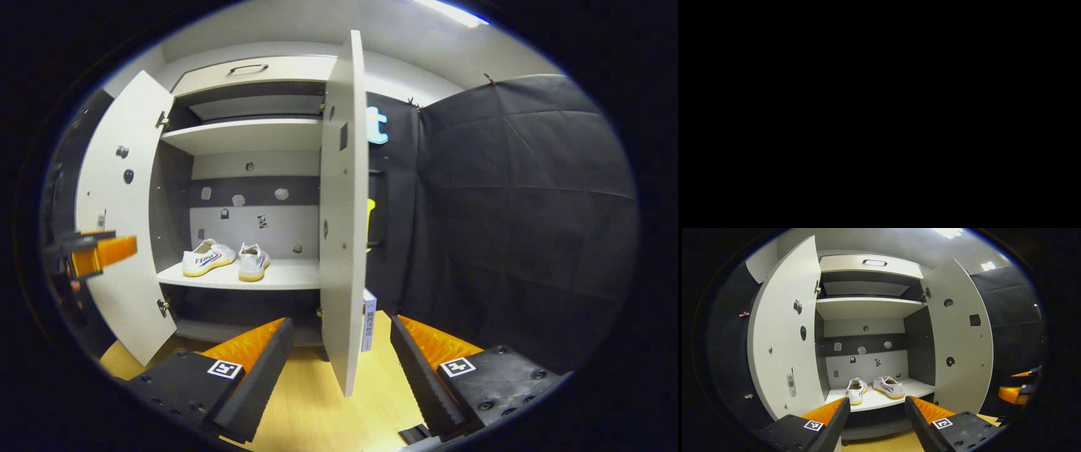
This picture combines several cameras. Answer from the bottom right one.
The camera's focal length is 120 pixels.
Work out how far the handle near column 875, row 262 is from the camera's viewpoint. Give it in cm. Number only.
39.8

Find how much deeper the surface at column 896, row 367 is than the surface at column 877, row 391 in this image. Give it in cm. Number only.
18.9

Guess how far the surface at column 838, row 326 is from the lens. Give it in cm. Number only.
62.0

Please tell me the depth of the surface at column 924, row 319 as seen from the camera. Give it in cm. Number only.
52.5

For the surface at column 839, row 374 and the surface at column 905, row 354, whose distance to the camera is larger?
surface at column 905, row 354

